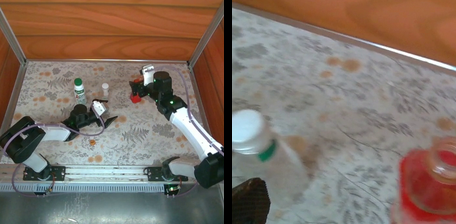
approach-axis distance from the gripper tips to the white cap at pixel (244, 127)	13cm
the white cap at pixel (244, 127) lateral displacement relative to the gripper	left 13cm
